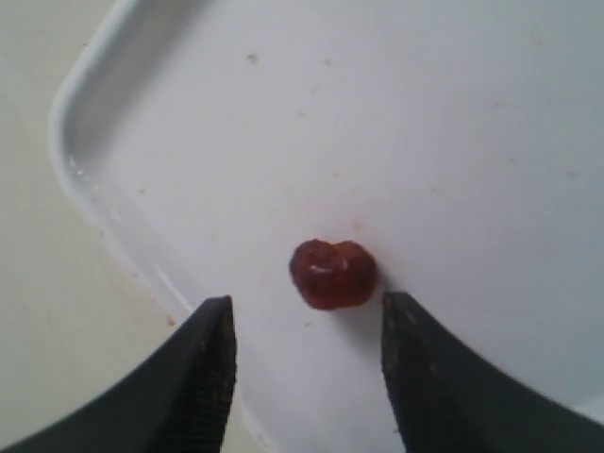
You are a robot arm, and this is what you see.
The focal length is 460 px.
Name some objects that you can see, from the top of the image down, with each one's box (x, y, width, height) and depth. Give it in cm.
white plastic tray: [50, 0, 554, 453]; 12.4 cm
dark red fruit: [290, 240, 88, 70]; 12.6 cm

